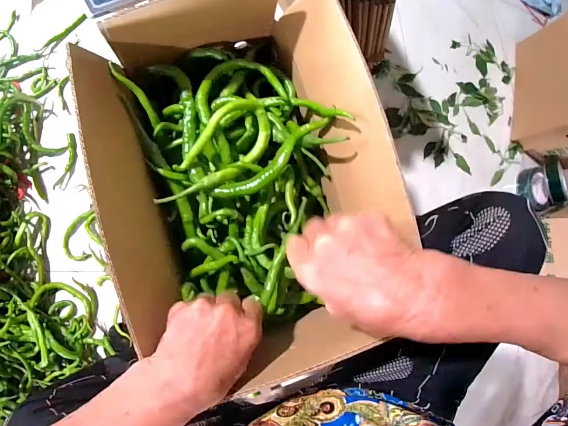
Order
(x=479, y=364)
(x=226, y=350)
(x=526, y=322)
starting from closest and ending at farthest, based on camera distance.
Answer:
(x=526, y=322) < (x=226, y=350) < (x=479, y=364)

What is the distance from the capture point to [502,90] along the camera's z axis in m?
0.787

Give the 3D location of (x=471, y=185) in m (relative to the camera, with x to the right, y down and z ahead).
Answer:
(0.442, -0.073, 0.760)

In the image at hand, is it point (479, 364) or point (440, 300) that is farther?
point (479, 364)

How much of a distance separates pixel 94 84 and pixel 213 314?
9.37 inches

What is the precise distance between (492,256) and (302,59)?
11.19 inches

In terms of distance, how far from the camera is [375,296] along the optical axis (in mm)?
224

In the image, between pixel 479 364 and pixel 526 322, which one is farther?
pixel 479 364

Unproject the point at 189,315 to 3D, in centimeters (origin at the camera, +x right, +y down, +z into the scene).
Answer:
(-7.5, 8.2, 27.3)

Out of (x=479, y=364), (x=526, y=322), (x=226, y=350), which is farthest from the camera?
(x=479, y=364)

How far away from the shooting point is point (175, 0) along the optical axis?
0.282 m

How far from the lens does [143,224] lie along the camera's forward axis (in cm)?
30.8

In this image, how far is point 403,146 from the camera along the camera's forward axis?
29.09 inches

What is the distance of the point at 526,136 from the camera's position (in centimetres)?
77.2

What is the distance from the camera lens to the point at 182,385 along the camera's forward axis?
235mm

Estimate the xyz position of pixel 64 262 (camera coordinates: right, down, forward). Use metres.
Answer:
(-0.455, 0.096, 0.640)

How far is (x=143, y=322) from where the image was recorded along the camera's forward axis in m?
0.270

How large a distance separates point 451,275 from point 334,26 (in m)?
0.249

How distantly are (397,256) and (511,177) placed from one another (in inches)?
29.60

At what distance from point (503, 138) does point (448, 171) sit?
0.694ft

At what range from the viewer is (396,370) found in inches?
15.58

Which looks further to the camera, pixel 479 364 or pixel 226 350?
pixel 479 364

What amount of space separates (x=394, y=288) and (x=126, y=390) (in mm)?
209
